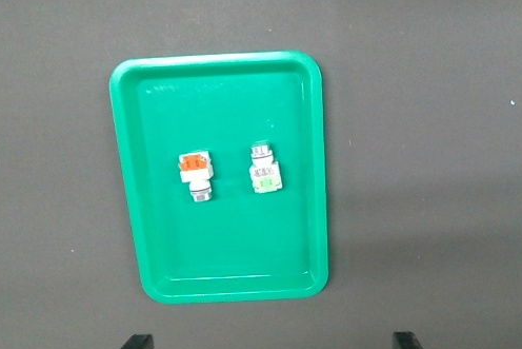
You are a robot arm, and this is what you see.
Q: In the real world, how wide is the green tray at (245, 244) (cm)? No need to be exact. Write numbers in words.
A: Twenty-six centimetres
